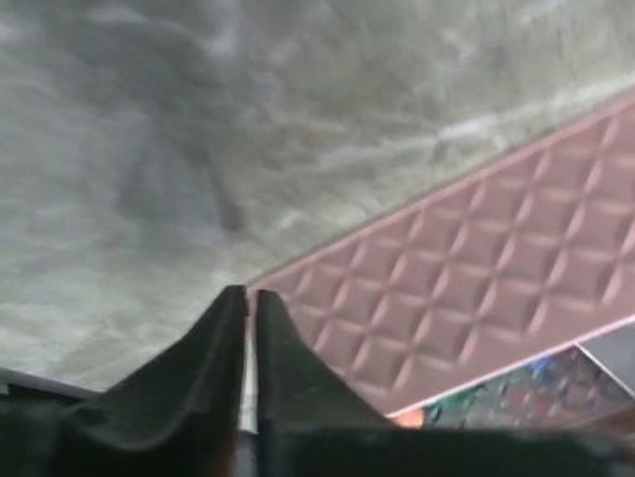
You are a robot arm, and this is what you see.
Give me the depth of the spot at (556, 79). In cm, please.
15 cm
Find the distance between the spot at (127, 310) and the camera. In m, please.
0.18 m
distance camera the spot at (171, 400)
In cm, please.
8 cm
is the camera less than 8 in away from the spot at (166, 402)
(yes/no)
Yes
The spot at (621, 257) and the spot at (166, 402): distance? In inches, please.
4 in
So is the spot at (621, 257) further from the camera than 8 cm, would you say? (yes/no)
Yes
